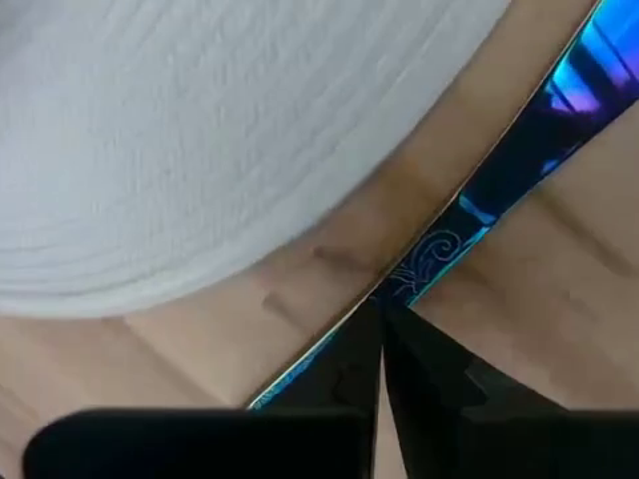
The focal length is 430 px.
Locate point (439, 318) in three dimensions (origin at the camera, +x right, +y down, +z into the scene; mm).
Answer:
(30, 20, 105)

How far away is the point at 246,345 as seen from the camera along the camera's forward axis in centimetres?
12.8

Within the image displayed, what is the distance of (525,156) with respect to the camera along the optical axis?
0.279 ft

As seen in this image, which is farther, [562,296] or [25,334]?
[25,334]

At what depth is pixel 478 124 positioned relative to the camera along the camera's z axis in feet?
0.280

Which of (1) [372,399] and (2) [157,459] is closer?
(2) [157,459]

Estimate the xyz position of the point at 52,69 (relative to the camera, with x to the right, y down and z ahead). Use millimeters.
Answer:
(-64, -41, 106)

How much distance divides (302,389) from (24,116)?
0.343ft

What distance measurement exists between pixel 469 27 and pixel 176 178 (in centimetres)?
7.4

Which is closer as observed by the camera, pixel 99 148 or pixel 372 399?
pixel 372 399

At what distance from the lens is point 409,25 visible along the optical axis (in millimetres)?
81

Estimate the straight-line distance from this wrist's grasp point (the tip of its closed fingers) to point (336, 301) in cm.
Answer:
1.2

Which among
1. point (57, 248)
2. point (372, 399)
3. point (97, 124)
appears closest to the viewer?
point (372, 399)

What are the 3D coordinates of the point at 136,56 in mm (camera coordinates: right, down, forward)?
(-41, -41, 98)

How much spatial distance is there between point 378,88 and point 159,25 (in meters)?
0.050

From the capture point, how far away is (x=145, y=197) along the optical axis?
113 millimetres

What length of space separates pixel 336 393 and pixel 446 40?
6.5cm

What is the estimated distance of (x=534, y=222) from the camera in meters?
0.090

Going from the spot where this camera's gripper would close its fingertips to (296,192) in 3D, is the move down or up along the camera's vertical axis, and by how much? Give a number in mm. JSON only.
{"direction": "up", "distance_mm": 30}

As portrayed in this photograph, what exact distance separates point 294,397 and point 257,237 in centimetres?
5.5

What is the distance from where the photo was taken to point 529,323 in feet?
0.325

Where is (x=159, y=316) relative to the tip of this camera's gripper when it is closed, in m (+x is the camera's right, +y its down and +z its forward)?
(-0.063, 0.004, 0.023)

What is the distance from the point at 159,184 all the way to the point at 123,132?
1.5cm

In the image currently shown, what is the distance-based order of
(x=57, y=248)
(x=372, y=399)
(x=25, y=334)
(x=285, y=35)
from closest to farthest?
1. (x=372, y=399)
2. (x=285, y=35)
3. (x=57, y=248)
4. (x=25, y=334)

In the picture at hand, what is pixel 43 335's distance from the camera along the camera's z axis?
0.498 ft

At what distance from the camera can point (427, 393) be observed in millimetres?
67

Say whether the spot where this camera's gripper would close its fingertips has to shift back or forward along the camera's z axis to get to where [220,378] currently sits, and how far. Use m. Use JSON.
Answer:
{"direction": "forward", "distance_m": 0.028}
